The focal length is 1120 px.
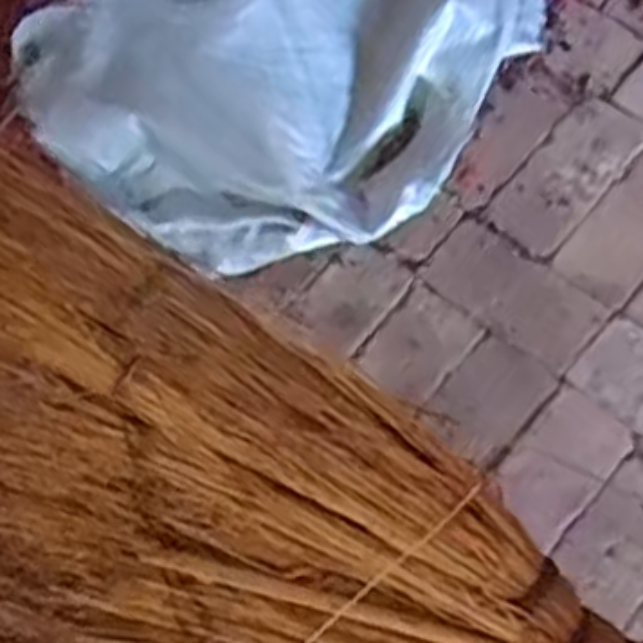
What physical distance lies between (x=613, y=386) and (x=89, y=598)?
1.04 metres

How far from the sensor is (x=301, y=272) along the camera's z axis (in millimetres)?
1476

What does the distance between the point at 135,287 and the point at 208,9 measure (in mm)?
1174

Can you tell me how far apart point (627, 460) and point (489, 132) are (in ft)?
1.55

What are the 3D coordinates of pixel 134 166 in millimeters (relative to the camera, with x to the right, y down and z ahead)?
(-243, -200, 1449)

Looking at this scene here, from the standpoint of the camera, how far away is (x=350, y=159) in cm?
146.2

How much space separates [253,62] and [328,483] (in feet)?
3.80

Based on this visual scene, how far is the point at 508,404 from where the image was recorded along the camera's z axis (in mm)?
1385

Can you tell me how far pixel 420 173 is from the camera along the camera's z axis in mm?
1390

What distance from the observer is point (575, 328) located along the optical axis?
1.40 meters

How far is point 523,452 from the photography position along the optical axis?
132.7 cm

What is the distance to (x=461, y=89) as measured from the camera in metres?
1.48

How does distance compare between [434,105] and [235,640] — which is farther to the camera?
[434,105]

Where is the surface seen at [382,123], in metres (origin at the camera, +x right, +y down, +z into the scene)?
(0.079, -0.258, 1.475)

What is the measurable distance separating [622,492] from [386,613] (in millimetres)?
991

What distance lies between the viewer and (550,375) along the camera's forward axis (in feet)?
4.56

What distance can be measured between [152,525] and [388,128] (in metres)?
1.15

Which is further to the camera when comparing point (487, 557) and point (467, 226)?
point (467, 226)

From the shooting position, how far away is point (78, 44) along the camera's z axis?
1.45 meters

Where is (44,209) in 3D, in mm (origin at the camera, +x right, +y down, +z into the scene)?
(-89, -36, 358)
